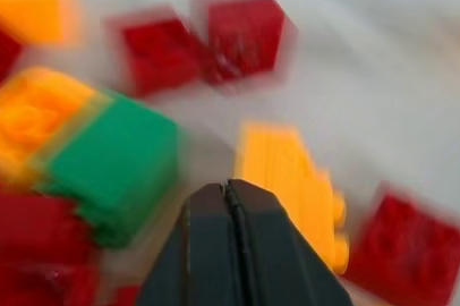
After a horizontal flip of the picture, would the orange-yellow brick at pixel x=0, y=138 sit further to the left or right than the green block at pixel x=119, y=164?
Right
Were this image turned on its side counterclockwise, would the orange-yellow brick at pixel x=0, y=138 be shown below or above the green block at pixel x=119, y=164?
Below
